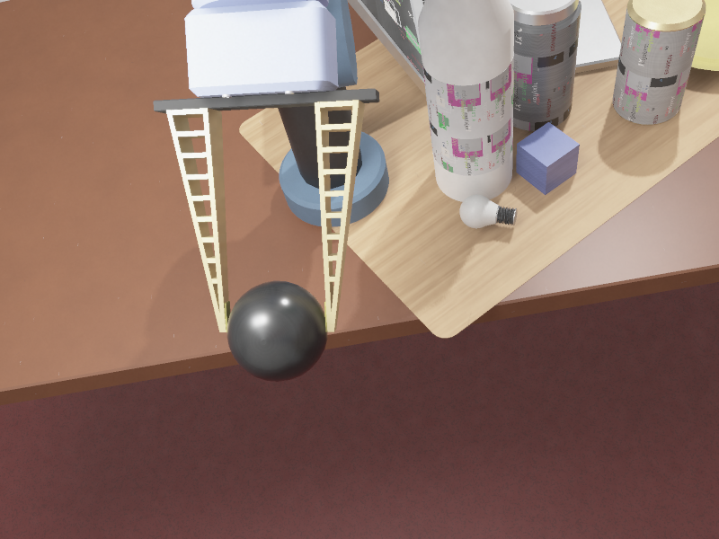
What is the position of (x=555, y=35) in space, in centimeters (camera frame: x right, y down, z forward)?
(17.4, -20.7, 65.5)

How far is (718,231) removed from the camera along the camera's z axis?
65.7 cm

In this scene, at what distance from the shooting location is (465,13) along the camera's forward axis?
0.553m

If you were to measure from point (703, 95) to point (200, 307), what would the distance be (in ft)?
1.786

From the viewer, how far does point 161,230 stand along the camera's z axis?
2.513 feet

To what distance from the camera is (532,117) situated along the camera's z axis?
2.414 feet

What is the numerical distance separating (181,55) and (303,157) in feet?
1.108

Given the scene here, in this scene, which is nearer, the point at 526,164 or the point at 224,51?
the point at 224,51

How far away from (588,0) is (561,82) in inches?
7.86

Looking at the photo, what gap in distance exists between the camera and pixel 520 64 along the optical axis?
688 millimetres

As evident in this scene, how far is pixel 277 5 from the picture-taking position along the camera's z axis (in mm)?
377

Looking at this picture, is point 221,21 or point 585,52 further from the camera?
point 585,52

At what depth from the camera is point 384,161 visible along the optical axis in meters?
0.725

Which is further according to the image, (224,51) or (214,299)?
(214,299)

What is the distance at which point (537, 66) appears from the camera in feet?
2.238

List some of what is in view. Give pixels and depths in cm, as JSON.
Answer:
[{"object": "bulb", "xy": [485, 212], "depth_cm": 67.8}, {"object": "can", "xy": [656, 58], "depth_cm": 66.7}, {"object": "block", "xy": [546, 158], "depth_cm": 68.3}, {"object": "ball", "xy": [277, 331], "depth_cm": 39.0}]

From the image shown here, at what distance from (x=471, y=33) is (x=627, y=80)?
0.735 feet

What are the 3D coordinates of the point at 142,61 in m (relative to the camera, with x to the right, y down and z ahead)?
(-0.274, -0.262, 0.932)
